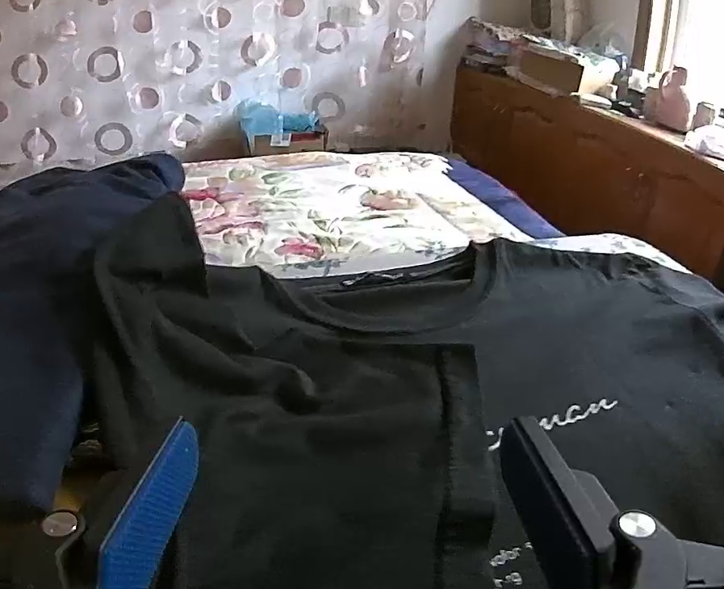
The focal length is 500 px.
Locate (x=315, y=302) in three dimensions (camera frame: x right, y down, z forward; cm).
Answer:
(-2.9, 0.5, 31.6)

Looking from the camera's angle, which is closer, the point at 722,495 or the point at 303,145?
the point at 722,495

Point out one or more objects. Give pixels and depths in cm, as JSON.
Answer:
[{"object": "floral-covered bed", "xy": [360, 208], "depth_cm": 116.4}]

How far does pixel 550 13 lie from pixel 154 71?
5.690 ft

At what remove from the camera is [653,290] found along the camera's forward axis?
0.384 metres

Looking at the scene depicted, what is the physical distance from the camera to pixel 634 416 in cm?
25.9

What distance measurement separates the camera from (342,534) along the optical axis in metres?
0.186

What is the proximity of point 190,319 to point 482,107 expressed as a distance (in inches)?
82.26

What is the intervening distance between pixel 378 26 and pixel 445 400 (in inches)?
79.85

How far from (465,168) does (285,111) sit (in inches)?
34.55

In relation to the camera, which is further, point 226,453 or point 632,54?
point 632,54

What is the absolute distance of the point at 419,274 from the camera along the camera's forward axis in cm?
37.1

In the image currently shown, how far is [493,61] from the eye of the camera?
1.967 m

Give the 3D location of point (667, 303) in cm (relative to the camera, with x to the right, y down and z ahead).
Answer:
(25.8, 0.7, 36.5)

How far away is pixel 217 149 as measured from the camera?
1949 millimetres

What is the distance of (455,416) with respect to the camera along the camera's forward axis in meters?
0.253

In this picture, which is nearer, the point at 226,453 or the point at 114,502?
the point at 114,502

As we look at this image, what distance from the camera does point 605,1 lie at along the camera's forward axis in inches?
66.71
